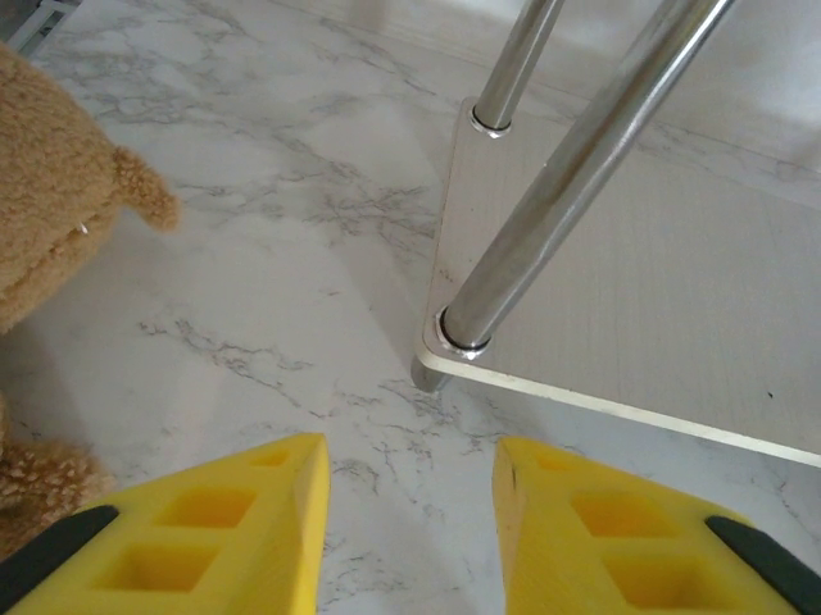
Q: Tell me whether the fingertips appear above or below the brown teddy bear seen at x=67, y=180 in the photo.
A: Below.
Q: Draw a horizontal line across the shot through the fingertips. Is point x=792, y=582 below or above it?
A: Below.
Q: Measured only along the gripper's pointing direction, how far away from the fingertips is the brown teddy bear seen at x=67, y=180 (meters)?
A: 0.153 m.
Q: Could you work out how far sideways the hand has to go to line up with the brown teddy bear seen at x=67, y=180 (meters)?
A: Left 0.158 m.
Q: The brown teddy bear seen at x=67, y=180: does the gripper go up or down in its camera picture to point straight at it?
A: Up.
